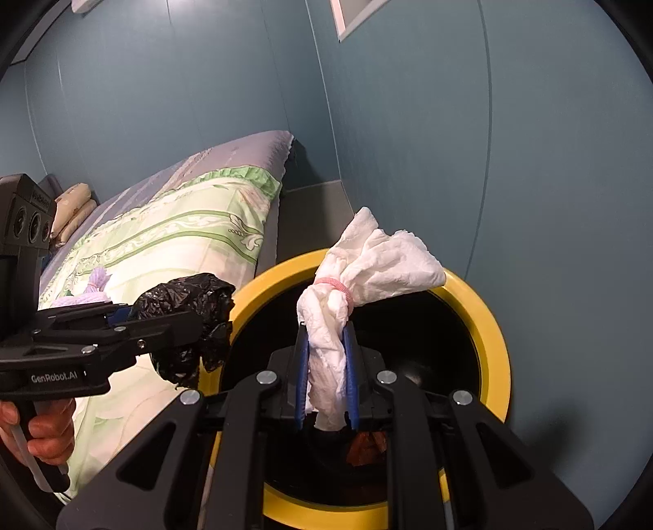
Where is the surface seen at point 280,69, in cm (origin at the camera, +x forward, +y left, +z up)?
(115.1, 27.5, 117.5)

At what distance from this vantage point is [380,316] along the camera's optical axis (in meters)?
0.284

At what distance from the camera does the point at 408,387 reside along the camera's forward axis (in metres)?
0.073

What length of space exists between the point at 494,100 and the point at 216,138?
66.13 inches

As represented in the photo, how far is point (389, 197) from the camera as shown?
565 mm

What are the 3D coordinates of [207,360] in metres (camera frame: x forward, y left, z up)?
(0.140, 0.076, -0.061)

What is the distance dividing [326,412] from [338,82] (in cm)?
107.9

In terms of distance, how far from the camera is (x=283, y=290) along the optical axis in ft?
0.878

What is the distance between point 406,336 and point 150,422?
274 mm

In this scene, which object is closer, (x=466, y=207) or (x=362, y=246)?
(x=362, y=246)

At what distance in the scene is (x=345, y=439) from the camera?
0.297 meters

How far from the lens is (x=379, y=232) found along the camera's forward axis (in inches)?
6.12

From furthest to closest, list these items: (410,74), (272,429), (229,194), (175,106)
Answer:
1. (175,106)
2. (229,194)
3. (410,74)
4. (272,429)

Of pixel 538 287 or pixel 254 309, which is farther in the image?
pixel 254 309

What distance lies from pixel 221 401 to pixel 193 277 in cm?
10.3

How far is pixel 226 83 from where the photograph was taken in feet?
3.812

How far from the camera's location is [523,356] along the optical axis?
0.159m

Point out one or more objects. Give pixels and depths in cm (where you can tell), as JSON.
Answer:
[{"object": "pink band", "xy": [335, 283]}, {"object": "reddish-brown scrap", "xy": [367, 444], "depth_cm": 28.5}]
